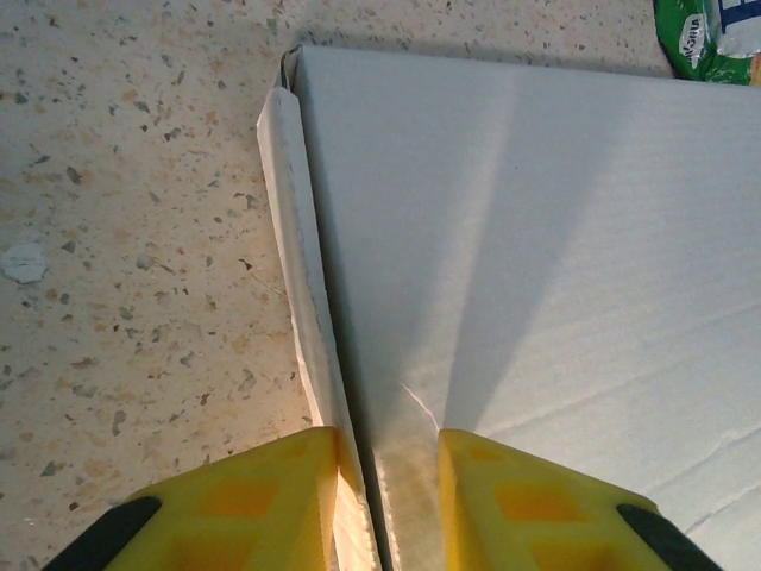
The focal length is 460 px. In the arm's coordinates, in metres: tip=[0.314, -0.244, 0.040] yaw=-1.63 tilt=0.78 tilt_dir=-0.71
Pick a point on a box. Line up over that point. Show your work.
Box: at (521, 246)
Where the gripper would land: (386, 455)
Error right in the picture: about 0.037 m
Error up in the picture: about 0.046 m
Picture right, in the arm's axes = (cos(yaw), sin(yaw)) = (cos(-1.63), sin(-1.63)) = (-0.059, -0.998)
Picture up, in the arm's axes = (-sin(yaw), cos(yaw)) = (0.998, -0.059)
Move = error right * picture right + error up * picture up = 0.037 * (-0.059, -0.998) + 0.046 * (0.998, -0.059) = (0.044, -0.040) m
Target = tip + move = (0.314, -0.244) + (0.044, -0.040) = (0.358, -0.284) m
Length of the move = sqrt(0.044^2 + (-0.040)^2) = 0.059 m
Lined up before the move (within 0.02 m)? 0.059 >= 0.02, so no
